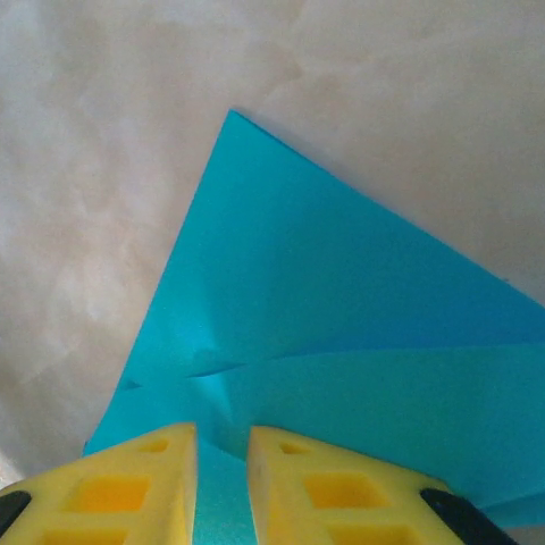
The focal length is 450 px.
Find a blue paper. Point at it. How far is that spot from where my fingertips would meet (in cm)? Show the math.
Where the fingertips would meet: at (233, 446), depth ~ 9.3 cm
Blue paper: at (310, 315), depth ~ 7.6 cm
Ahead = object depth - fingertip depth = 7.6 - 9.3 = -1.7 cm
Right of the fingertips ~ 1.3 cm
Down from the fingertips ~ -2.9 cm
Distance = sqrt(ahead**2 + right**2 + down**2) = sqrt((-1.7)**2 + 1.3**2 + (-2.9)**2) = 3.6 cm
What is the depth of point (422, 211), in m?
0.06
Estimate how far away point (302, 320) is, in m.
0.08
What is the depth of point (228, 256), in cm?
8.3
